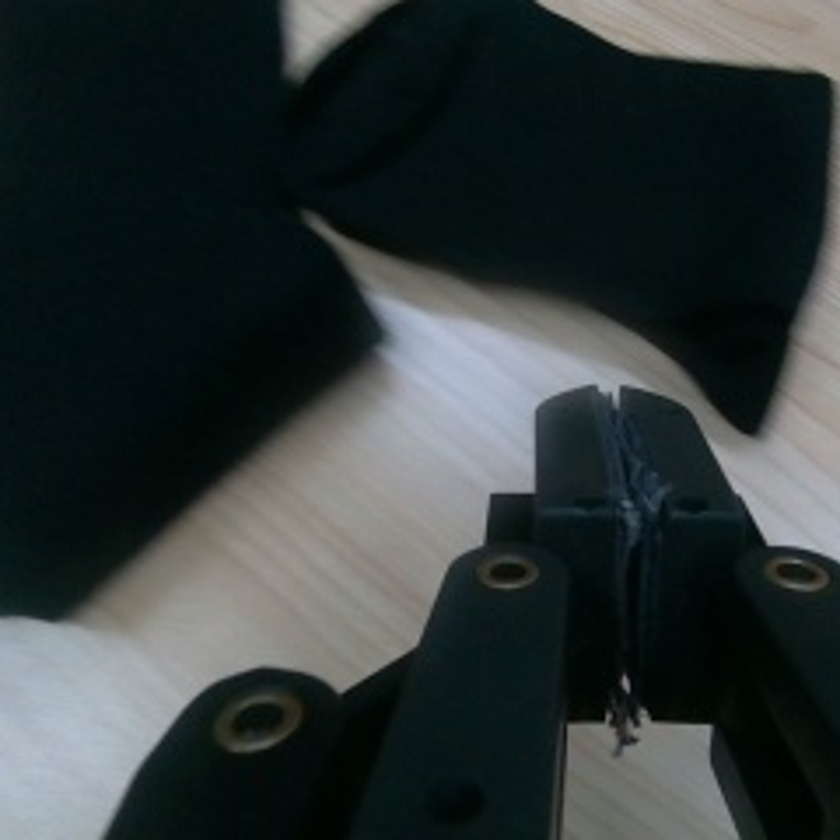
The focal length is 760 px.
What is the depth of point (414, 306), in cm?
17.0
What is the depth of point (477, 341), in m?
0.168
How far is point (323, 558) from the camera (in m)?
0.145
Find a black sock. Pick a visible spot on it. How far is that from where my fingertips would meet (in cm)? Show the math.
Where the fingertips would meet: pixel (590, 463), depth ≈ 11.2 cm
Black sock: pixel (579, 169), depth ≈ 18.8 cm
Forward = object depth - fingertip depth = 18.8 - 11.2 = 7.6 cm
Right of the fingertips ≈ 0.3 cm
Down from the fingertips ≈ -6.8 cm
Straight-line distance = √(forward² + right² + down²) = √(7.6² + 0.3² + (-6.8)²) = 10.2 cm
